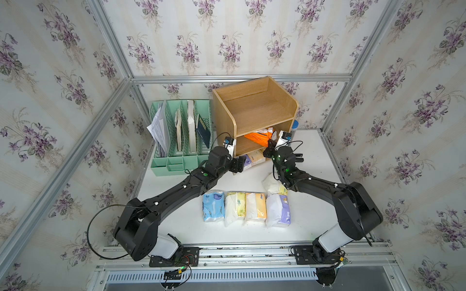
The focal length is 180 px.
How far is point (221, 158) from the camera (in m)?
0.62
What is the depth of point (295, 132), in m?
1.02
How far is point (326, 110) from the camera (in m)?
1.16
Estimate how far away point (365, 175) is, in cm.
91.0
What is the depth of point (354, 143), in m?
0.99
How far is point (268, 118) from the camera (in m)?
0.84
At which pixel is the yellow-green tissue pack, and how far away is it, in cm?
(234, 201), 84.7 cm
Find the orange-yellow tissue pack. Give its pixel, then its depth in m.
(255, 203), 0.841 m
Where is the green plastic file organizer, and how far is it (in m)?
(178, 129), 0.972 m
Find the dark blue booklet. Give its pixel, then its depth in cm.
(203, 133), 104.1 cm
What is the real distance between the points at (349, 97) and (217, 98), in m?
0.78
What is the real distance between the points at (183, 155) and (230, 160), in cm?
37.4
